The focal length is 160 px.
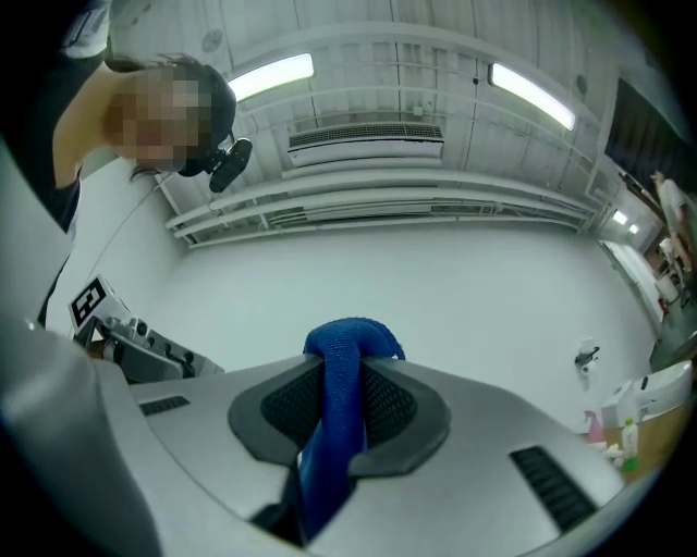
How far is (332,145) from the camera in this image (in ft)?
3.62

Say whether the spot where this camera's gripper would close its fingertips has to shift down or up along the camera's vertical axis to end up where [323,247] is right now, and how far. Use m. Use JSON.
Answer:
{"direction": "up", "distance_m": 0.289}

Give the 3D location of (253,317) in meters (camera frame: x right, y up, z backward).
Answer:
(-0.651, -0.305, -1.048)

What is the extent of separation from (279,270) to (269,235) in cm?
62.4

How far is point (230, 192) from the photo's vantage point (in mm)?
1587

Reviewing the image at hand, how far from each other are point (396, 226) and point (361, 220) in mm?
358

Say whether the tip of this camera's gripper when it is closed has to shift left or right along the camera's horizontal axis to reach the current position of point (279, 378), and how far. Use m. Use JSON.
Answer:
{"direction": "left", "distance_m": 0.025}

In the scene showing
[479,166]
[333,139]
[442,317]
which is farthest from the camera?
[479,166]

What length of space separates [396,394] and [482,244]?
1752 millimetres

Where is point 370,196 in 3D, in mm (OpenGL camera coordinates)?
(214, 664, -1320)

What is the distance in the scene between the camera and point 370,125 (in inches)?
41.00

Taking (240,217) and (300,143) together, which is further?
(240,217)

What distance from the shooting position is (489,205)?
52.64 inches

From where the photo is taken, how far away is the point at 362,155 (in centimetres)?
120.4

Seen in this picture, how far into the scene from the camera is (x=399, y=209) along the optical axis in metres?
1.50

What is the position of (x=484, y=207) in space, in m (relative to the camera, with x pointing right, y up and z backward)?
(1.493, 0.721, -1.395)

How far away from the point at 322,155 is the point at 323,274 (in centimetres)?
100.6

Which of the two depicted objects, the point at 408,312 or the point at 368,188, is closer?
the point at 408,312

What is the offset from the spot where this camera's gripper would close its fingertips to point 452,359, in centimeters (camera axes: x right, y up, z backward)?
(56.9, -40.0, -61.3)

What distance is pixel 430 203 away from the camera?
1.42m

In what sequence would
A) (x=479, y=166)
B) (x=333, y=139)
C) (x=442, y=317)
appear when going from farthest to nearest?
(x=479, y=166), (x=333, y=139), (x=442, y=317)

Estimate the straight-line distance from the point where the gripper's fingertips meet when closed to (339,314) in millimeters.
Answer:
909

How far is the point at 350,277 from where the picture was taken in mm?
1183

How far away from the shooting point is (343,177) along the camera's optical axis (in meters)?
1.21

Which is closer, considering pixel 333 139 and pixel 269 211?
pixel 333 139

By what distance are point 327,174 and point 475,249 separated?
1.42 metres

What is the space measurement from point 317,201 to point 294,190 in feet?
0.84
